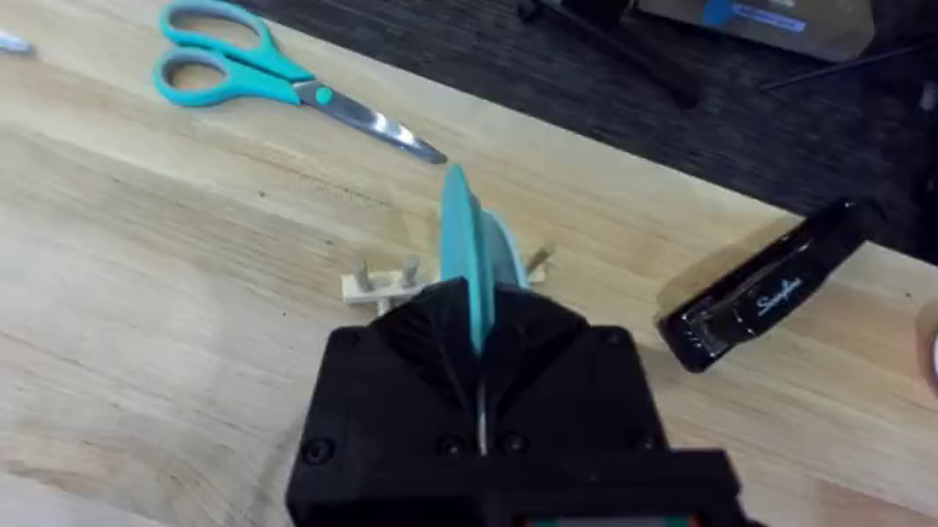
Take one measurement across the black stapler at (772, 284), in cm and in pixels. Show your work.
Physical size ~ 17.5 cm
Edge pixels: (675, 352), (880, 211)
Size in pixels = sqrt((880 - 675)**2 + (352 - 211)**2) = 249 px
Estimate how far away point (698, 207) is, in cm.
38.9
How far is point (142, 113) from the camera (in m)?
0.348
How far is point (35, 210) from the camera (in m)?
0.323
